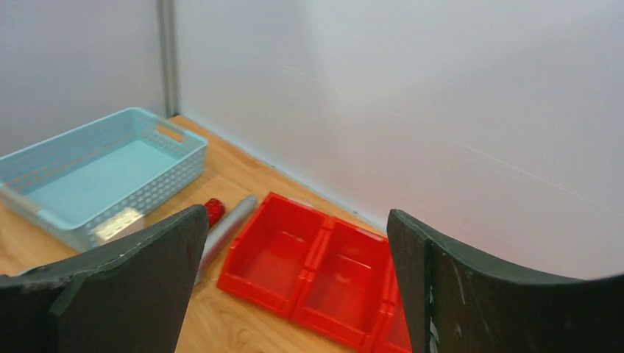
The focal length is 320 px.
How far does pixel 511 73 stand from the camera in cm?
45.1

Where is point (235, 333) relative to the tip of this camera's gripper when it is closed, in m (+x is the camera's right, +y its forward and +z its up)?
(-0.098, 0.298, -0.208)

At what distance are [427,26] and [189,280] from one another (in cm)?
50.1

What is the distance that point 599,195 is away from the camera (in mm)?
462

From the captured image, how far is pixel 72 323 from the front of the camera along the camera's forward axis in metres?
0.065

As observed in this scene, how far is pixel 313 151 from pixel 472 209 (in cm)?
33.5

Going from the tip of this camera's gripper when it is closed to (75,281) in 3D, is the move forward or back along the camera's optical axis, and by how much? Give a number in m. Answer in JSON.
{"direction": "back", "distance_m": 0.083}

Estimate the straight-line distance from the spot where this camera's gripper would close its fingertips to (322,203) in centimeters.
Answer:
55.2

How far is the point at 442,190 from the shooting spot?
1.913 ft

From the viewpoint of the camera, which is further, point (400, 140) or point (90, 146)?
point (90, 146)

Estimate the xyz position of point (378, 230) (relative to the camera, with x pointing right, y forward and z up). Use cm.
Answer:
(14.7, 66.7, -11.8)

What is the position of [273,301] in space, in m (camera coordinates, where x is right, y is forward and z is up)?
(-0.051, 0.456, -0.183)

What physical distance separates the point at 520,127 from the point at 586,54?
116 millimetres

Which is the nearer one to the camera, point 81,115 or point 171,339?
point 171,339

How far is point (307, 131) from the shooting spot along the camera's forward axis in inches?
26.71

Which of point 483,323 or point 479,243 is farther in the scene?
point 479,243

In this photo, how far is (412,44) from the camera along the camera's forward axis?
501mm

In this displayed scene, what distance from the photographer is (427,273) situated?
96 millimetres

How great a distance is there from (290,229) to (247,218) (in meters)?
0.090

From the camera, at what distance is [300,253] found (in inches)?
22.56

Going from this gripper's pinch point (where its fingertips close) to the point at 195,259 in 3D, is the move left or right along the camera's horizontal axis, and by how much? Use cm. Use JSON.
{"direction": "left", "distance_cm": 4.2}

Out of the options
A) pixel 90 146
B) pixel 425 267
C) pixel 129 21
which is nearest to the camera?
pixel 425 267

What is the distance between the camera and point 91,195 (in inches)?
22.81

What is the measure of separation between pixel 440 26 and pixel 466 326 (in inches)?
19.75

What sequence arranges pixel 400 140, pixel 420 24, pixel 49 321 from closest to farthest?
pixel 49 321 → pixel 420 24 → pixel 400 140

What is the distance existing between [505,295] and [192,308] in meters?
0.486

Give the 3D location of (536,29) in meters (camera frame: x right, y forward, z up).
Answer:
(0.303, 0.416, 0.194)
